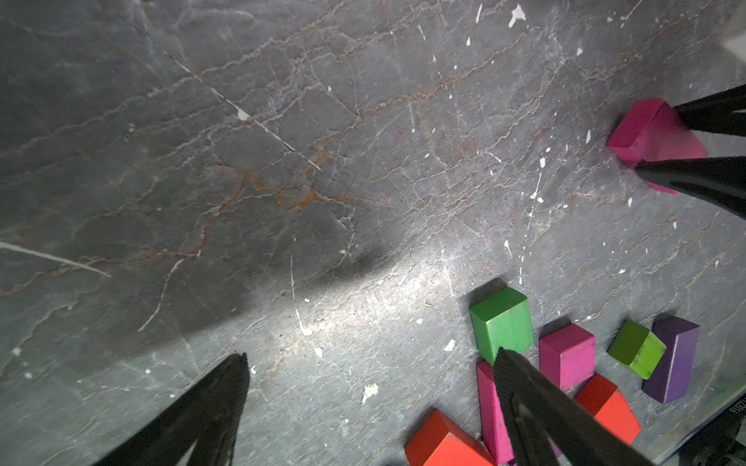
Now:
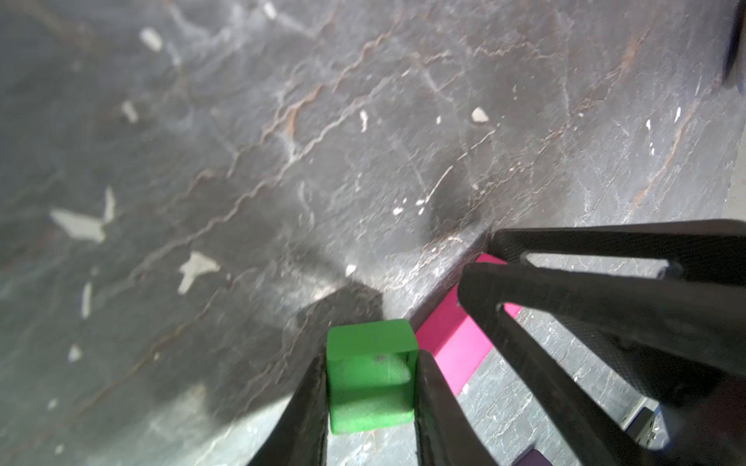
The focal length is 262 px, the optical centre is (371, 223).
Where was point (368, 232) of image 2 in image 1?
[590, 30]
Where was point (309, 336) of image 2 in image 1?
[552, 89]
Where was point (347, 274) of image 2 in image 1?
[576, 55]
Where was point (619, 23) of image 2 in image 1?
out of view
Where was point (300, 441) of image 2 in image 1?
on the gripper
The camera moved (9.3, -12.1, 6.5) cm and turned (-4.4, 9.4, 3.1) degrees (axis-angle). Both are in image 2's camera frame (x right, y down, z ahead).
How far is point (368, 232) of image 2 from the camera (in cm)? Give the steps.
In image 1: (590, 30)
Lens distortion: small, but non-square pixels can throw off triangulation
Depth ≈ 8.9 cm
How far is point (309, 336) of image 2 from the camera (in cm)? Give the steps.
In image 1: (552, 89)
Lens distortion: small, but non-square pixels can throw off triangulation
Depth ≈ 8.8 cm
